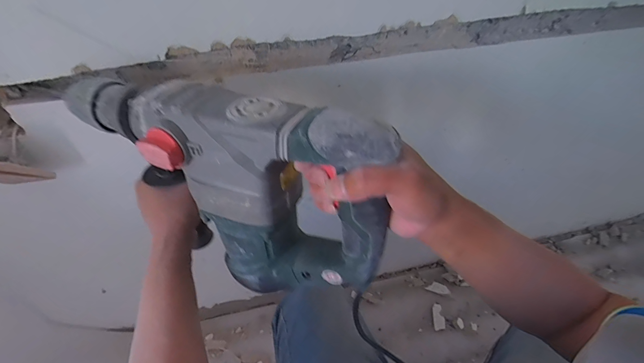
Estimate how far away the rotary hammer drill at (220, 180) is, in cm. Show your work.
Edge pixels: (64, 92), (398, 158)
Actual size ≈ 35.0 cm
Apparent size = √((398 − 64)² + (158 − 92)²) = 340 px
Focal length ≈ 310 px
Depth = focal length × actual size ÷ apparent size = 310 × 35.0 ÷ 340 = 31.9 cm
